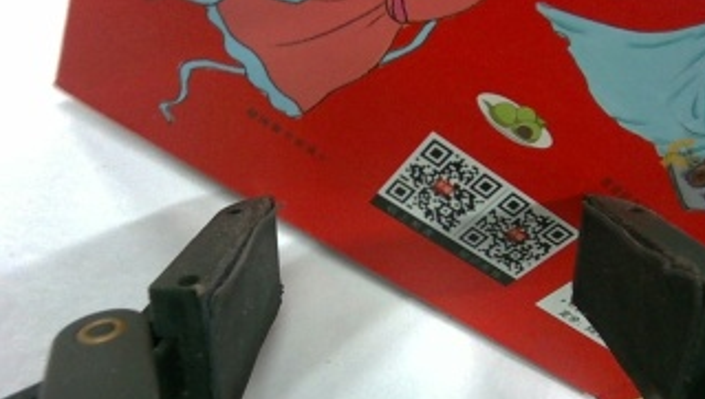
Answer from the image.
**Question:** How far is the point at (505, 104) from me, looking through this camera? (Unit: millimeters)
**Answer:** roughly 78 millimeters

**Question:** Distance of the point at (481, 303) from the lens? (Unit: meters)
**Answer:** roughly 0.124 meters

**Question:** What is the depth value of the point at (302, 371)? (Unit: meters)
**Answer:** roughly 0.111 meters

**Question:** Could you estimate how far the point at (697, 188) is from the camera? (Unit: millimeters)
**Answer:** roughly 79 millimeters

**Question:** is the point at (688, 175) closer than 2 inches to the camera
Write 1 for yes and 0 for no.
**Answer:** 0

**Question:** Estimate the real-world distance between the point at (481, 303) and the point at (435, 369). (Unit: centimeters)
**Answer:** roughly 2.1 centimeters

